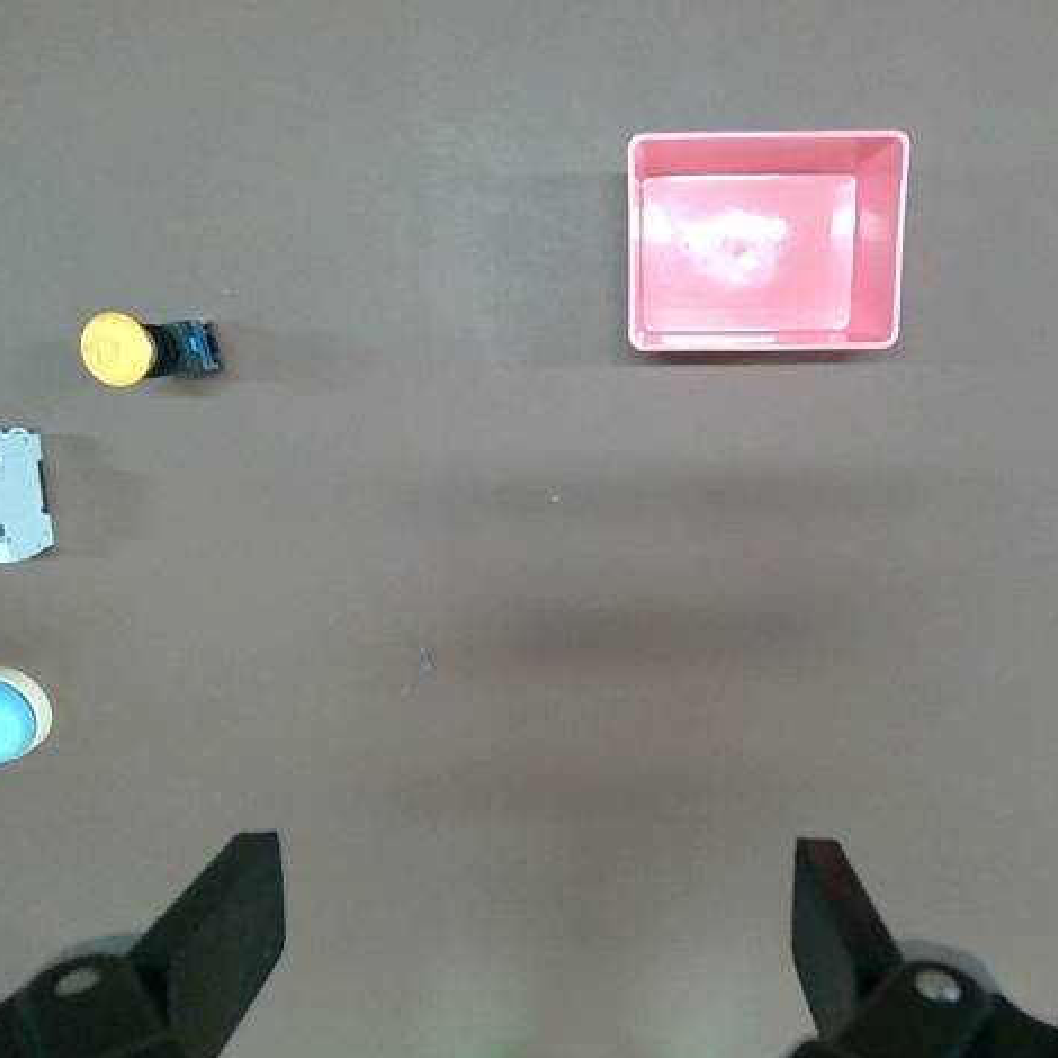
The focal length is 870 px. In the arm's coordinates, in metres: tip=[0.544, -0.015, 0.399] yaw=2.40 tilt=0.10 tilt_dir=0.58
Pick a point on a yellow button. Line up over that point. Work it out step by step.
Yellow button: pixel (115, 347)
Spot straight below the gripper: (595, 506)
Offset right in the picture ≈ -0.253 m
Offset up in the picture ≈ 0.102 m
Picture right, in the arm's axes = (cos(yaw), sin(yaw)) = (cos(2.40), sin(2.40)) = (-0.737, 0.675)
Picture up, in the arm's axes = (-sin(yaw), cos(yaw)) = (-0.675, -0.737)
Move = offset right * picture right + offset up * picture up = -0.253 * (-0.737, 0.675) + 0.102 * (-0.675, -0.737) = (0.118, -0.246) m
New position = tip + move = (0.544, -0.015) + (0.118, -0.246) = (0.662, -0.261) m
Distance to move = sqrt(0.118^2 + (-0.246)^2) = 0.273 m
Lined up before moving (within 0.02 m)? 0.273 >= 0.02, so no
